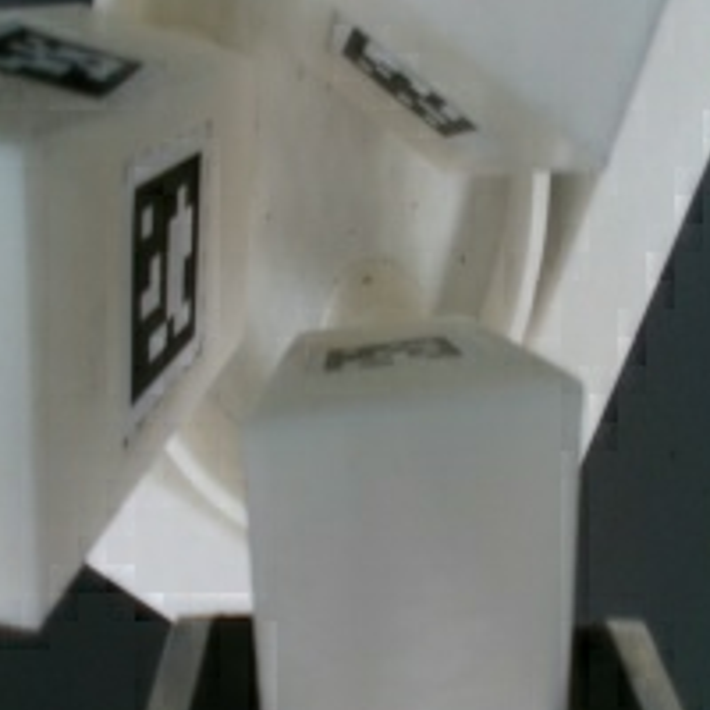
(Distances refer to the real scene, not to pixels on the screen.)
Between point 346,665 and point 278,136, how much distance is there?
0.091 meters

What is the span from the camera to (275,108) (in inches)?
5.59

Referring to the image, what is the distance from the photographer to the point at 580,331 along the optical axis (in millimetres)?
130

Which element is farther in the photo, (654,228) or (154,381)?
(654,228)

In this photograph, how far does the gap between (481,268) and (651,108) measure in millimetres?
44

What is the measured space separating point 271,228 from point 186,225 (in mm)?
49

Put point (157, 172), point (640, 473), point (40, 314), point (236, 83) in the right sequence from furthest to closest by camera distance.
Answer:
point (640, 473) > point (236, 83) > point (157, 172) > point (40, 314)

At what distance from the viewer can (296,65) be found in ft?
0.459

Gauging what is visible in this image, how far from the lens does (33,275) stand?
2.59 inches

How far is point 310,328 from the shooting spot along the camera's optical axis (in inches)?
6.01

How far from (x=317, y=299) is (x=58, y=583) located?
0.084 metres

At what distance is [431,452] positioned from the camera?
0.223ft

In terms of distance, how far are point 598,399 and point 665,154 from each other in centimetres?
3.4

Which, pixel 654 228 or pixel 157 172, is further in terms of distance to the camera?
pixel 654 228

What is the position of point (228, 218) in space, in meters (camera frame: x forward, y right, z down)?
(0.118, -0.026, -0.016)

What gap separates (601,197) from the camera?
0.123 meters

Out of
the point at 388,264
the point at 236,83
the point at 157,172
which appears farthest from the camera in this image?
the point at 388,264

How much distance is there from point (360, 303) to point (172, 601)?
65 millimetres

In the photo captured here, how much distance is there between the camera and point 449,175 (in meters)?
0.145

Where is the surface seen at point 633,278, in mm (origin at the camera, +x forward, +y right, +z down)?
(127, 64, -10)

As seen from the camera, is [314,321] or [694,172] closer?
[694,172]

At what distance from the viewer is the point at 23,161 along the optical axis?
63 mm

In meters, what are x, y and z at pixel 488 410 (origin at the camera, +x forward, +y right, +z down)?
(0.068, 0.016, 0.004)
